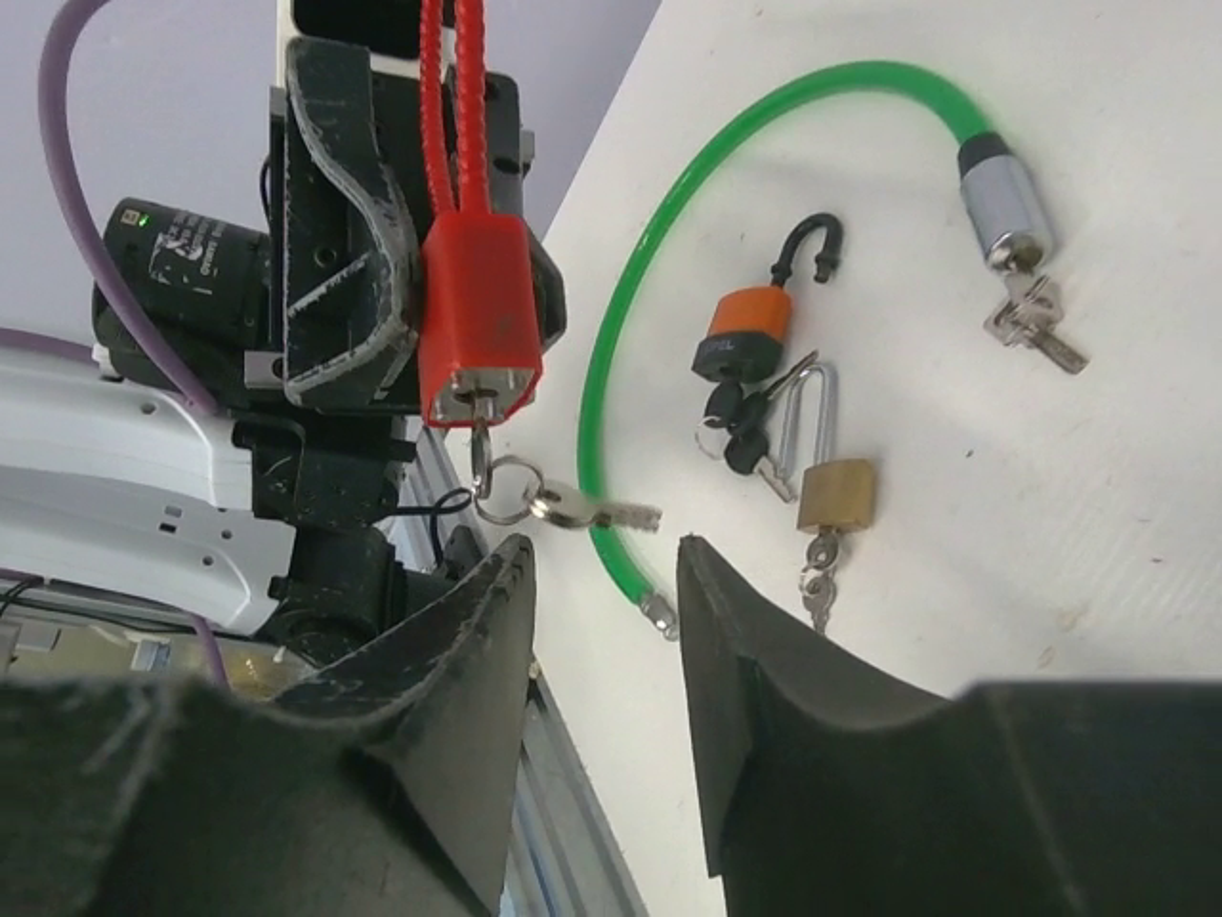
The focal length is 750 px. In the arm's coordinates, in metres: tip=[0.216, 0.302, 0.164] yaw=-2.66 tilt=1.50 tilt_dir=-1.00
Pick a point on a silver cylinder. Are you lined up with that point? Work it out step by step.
Silver cylinder: pixel (1012, 228)
Spot straight below the gripper: (1008, 679)
Error right in the picture ≈ 0.055 m
Error up in the picture ≈ 0.134 m
Picture right, in the arm's axes = (cos(yaw), sin(yaw)) = (cos(-2.66), sin(-2.66)) = (-0.886, -0.463)
Picture up, in the arm's axes = (-sin(yaw), cos(yaw)) = (0.463, -0.886)
Move = error right × picture right + error up × picture up = 0.055 × (-0.886, -0.463) + 0.134 × (0.463, -0.886) = (0.013, -0.144) m
Target = tip + move = (0.216, 0.302) + (0.013, -0.144) = (0.229, 0.158) m
Length of the move = √(0.013² + (-0.144)²) = 0.145 m
Lined up (within 0.02 m)? 0.145 ≥ 0.02, so no
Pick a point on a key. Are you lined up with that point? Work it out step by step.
Key: pixel (749, 457)
Spot straight below the gripper: (1008, 679)
Error right in the picture ≈ -0.084 m
Error up in the picture ≈ 0.122 m
Picture right, in the arm's axes = (cos(yaw), sin(yaw)) = (cos(-2.66), sin(-2.66)) = (-0.886, -0.463)
Picture up, in the arm's axes = (-sin(yaw), cos(yaw)) = (0.463, -0.886)
Move = error right × picture right + error up × picture up = -0.084 × (-0.886, -0.463) + 0.122 × (0.463, -0.886) = (0.131, -0.069) m
Target = tip + move = (0.216, 0.302) + (0.131, -0.069) = (0.347, 0.233) m
Length of the move = √(0.131² + (-0.069)²) = 0.148 m
Lined up (within 0.02 m)? 0.148 ≥ 0.02, so no
